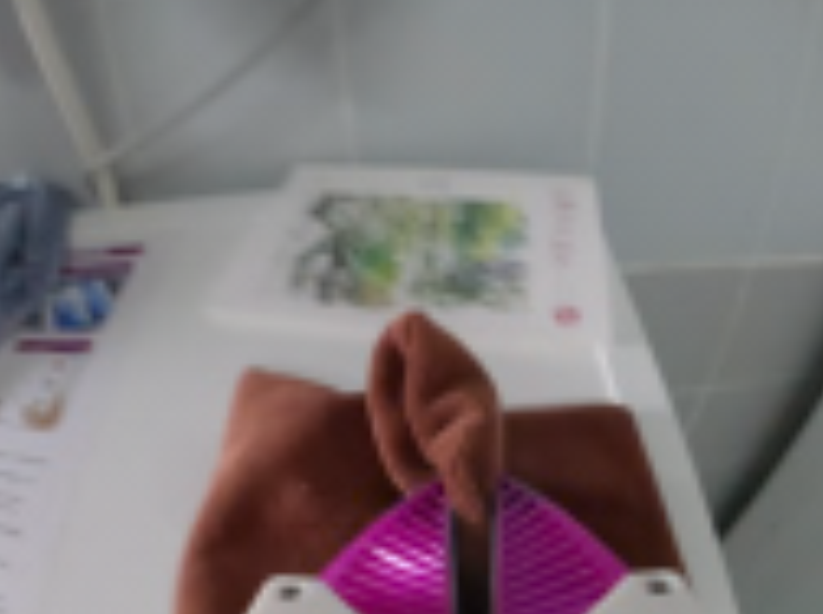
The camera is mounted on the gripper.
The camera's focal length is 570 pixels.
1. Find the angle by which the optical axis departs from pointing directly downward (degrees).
47°
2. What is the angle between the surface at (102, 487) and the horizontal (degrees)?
0°
